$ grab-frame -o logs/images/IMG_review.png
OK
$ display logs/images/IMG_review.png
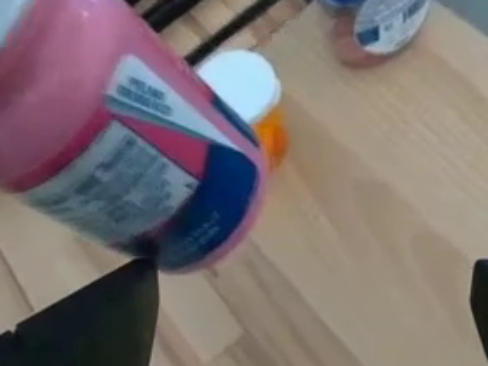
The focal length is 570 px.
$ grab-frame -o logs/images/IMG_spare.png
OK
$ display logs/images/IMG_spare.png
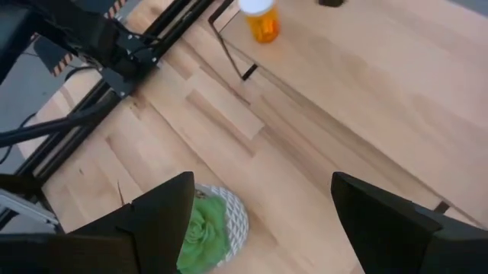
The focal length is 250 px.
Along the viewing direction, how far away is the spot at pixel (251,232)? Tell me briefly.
The spot at pixel (251,232) sits 436 millimetres from the camera.
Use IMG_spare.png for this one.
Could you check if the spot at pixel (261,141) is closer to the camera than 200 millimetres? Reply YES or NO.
NO.
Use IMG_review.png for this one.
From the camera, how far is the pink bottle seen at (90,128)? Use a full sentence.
The range from the camera to the pink bottle seen at (90,128) is 81 millimetres.
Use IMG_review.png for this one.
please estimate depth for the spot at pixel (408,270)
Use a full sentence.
Looking through the camera, the spot at pixel (408,270) is about 301 millimetres away.
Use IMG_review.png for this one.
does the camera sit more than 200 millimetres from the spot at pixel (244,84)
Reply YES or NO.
YES.
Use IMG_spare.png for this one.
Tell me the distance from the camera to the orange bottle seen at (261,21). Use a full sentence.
Judging by eye, the orange bottle seen at (261,21) is 309 millimetres from the camera.
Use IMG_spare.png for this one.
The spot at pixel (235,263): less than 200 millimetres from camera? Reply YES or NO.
NO.
